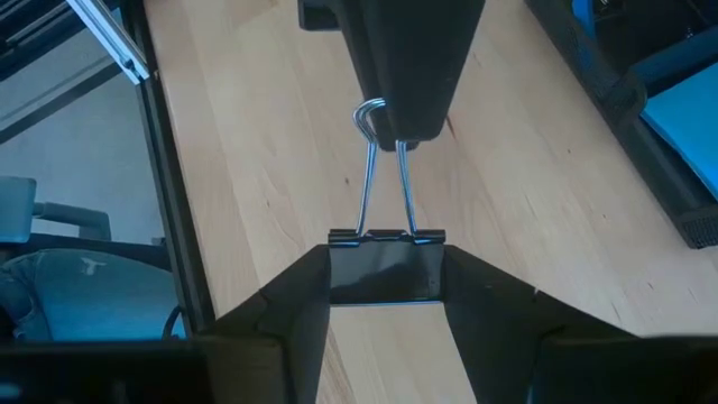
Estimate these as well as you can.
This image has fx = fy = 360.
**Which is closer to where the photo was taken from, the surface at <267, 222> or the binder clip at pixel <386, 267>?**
binder clip at pixel <386, 267>

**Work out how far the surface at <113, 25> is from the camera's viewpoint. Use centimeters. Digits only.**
34.6

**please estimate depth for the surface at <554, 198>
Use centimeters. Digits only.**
23.6

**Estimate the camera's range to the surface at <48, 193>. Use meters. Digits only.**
1.405

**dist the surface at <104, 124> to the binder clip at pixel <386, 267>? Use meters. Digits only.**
1.638

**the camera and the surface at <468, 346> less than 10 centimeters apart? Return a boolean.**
true

